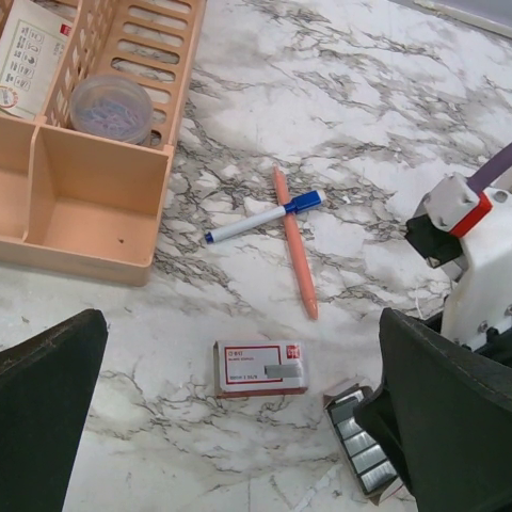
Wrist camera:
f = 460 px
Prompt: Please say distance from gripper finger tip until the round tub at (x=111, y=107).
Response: 26.2 cm

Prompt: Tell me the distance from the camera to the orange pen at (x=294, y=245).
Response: 39.2 cm

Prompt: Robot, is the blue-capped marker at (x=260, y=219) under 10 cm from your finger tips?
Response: No

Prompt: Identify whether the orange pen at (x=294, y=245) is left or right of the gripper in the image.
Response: Right

